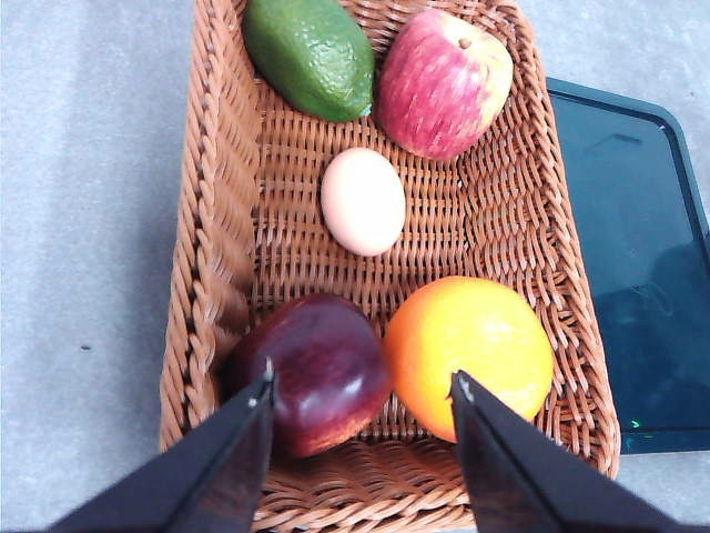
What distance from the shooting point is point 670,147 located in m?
0.424

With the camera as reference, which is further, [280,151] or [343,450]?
[280,151]

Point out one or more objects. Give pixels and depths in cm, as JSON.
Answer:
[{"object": "basket", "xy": [216, 239], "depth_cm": 20.6}]

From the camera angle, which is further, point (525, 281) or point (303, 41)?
point (525, 281)

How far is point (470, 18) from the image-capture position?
0.318 metres

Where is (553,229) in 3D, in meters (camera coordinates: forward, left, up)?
(0.271, -0.098, 0.020)

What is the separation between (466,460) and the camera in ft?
0.366

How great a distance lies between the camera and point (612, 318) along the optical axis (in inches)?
13.31

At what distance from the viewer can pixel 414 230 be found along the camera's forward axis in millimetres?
299

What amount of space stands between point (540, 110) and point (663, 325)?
7.01 inches

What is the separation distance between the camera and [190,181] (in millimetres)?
205

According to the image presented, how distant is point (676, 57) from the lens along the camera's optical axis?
0.482 meters

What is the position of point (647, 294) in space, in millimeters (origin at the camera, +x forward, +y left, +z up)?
(356, -195, -20)

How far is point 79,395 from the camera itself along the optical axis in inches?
8.73

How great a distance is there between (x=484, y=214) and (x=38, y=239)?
23.5 cm

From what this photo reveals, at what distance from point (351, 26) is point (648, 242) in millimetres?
266

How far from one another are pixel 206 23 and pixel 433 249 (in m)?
0.166
